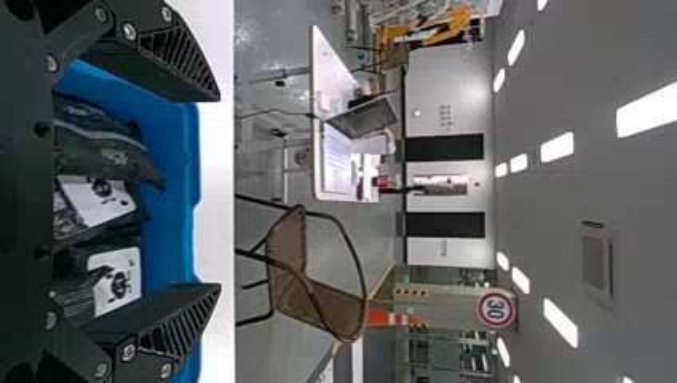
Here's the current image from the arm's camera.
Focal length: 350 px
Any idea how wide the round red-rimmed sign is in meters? It's about 0.47 m across.
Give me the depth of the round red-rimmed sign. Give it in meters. About 4.52 m from the camera.
